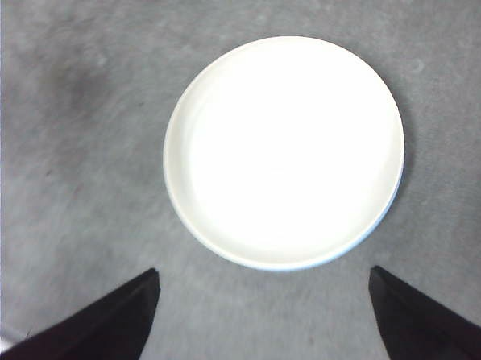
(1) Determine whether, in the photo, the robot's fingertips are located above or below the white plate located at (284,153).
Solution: Below
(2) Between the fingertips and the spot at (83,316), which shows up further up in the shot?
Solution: The fingertips
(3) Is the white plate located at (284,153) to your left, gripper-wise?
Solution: No
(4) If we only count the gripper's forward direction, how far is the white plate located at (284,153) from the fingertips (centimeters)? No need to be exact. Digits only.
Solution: 22
